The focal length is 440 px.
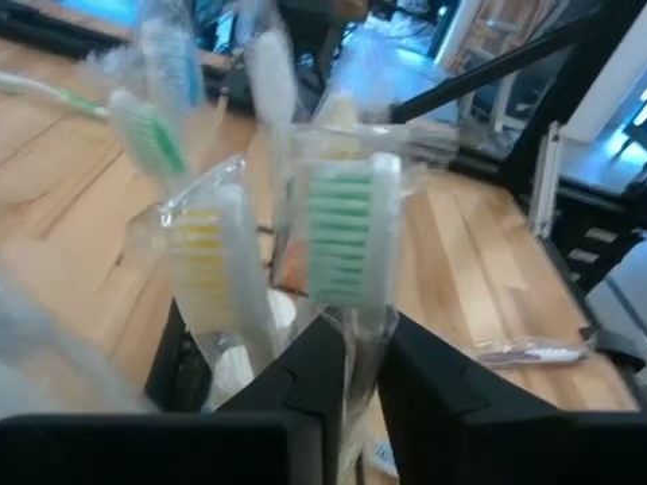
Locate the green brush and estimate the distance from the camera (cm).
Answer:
(340, 231), 8.1 cm

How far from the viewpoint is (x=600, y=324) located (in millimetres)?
427

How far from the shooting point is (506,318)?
39.2 cm

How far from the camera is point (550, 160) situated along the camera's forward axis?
57.1 cm

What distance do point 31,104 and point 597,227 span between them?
750 millimetres

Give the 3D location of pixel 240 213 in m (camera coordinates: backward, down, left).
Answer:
(-0.080, -0.005, 0.015)

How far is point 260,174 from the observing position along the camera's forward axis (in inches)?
18.09

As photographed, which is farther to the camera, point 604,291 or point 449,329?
point 604,291

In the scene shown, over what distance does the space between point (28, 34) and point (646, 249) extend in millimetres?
3357

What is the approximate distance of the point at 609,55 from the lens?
52.0 centimetres

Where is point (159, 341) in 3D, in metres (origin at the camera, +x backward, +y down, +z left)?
(-0.269, 0.062, 0.102)

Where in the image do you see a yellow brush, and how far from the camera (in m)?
(201, 256), 0.084 m

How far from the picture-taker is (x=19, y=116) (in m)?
0.412

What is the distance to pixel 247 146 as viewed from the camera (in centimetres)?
50.2

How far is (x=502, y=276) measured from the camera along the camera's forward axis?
0.446m

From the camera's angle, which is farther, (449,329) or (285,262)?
(449,329)

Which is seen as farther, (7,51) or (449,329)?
(7,51)

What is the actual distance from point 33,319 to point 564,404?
37.1 cm

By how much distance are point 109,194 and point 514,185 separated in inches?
20.51
